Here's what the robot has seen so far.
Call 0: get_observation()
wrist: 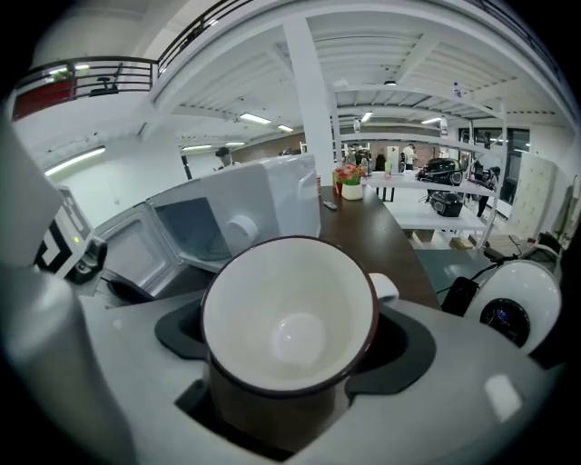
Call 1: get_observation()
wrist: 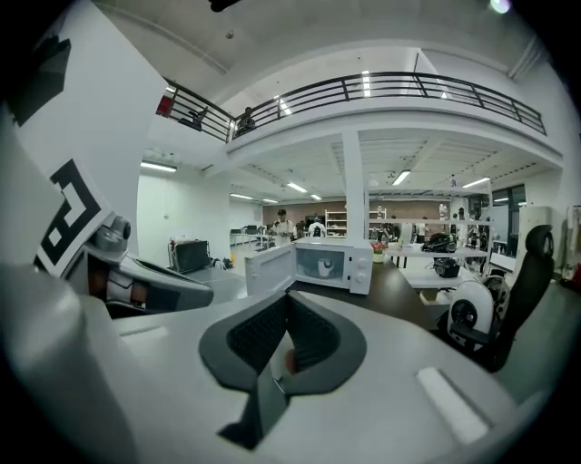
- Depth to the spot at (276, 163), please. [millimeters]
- 3181 millimetres
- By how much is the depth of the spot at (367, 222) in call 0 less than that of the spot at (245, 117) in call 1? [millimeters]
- 2089 millimetres
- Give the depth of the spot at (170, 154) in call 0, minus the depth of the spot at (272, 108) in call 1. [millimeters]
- 395 millimetres
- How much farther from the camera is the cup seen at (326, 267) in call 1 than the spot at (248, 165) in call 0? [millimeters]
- 612 millimetres
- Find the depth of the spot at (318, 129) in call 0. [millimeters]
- 910 millimetres
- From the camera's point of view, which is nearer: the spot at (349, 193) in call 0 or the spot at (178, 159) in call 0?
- the spot at (349, 193) in call 0
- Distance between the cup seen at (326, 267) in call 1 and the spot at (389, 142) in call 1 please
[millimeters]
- 2633 millimetres
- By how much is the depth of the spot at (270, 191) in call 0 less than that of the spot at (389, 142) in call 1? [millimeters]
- 1769 millimetres
